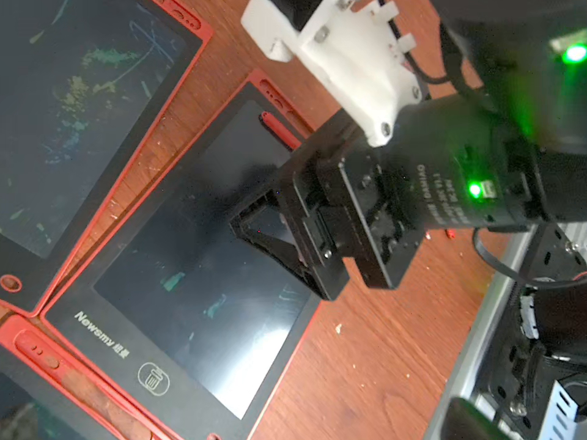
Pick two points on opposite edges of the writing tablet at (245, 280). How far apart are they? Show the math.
Physical span ≈ 13.9 cm
Edges: (147, 194), (304, 331)
Span in the image = sqrt((304 - 147)^2 + (331 - 194)^2) = 208 px
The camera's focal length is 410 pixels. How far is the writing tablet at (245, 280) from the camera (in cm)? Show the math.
Depth = focal length * physical span / span in the image = 410 * 13.9 / 208 = 27.4 cm
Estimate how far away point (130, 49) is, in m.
0.28
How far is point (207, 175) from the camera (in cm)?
28.3
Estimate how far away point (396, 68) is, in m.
0.19
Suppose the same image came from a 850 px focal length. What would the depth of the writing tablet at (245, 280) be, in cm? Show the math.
Depth = focal length * physical span / span in the image = 850 * 13.9 / 208 = 56.8 cm
